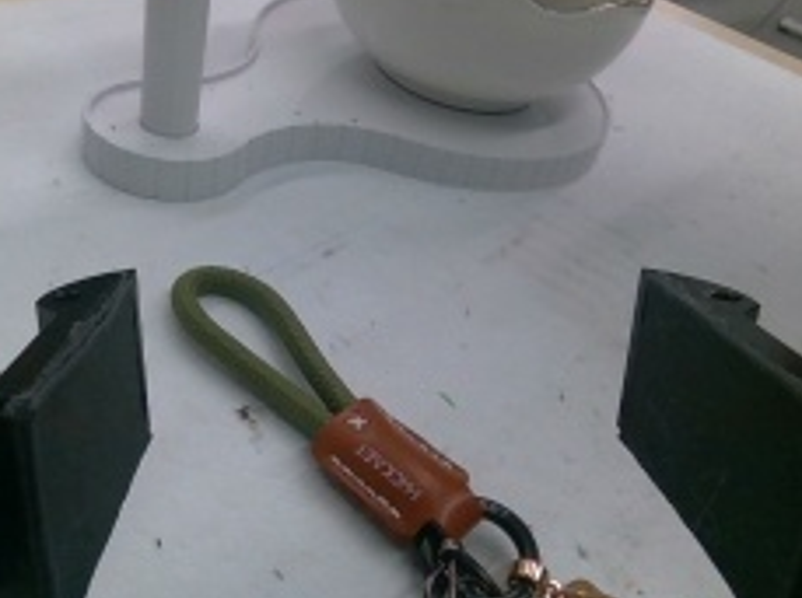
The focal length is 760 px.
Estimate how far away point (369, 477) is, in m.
0.175
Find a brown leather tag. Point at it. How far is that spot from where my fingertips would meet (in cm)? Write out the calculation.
Where the fingertips would meet: pixel (383, 365), depth ≈ 11.4 cm
Brown leather tag: pixel (397, 477), depth ≈ 17.4 cm
Forward = object depth − fingertip depth = 17.4 − 11.4 = 6.0 cm
Right of the fingertips ≈ 0.8 cm
Down from the fingertips ≈ 3.0 cm
Distance = √(forward² + right² + down²) = √(6.0² + 0.8² + 3.0²) = 6.8 cm
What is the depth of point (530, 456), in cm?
20.4
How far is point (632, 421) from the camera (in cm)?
11.6
